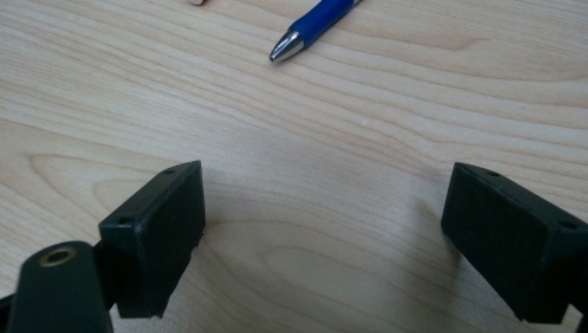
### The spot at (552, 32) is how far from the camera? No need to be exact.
Approximately 6 inches.

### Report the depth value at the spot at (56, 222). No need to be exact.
Approximately 4 inches.

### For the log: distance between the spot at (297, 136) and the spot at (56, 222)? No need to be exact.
Approximately 4 inches.

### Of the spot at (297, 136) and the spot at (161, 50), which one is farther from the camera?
The spot at (161, 50).

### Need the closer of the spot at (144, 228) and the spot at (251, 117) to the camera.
The spot at (144, 228).

